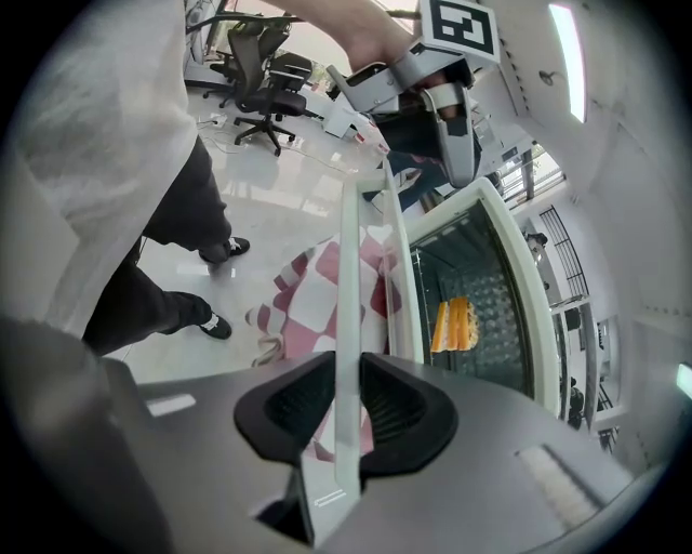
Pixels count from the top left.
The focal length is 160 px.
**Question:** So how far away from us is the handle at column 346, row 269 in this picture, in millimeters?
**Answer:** 121 millimeters

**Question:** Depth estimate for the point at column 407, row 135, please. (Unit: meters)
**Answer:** 0.149 meters

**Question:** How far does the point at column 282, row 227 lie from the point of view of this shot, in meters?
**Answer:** 1.068 meters

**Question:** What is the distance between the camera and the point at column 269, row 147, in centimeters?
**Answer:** 122.2 centimeters

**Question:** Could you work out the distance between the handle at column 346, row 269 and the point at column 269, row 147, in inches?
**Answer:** 69.1 inches

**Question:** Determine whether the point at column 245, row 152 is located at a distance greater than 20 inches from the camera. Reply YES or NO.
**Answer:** YES

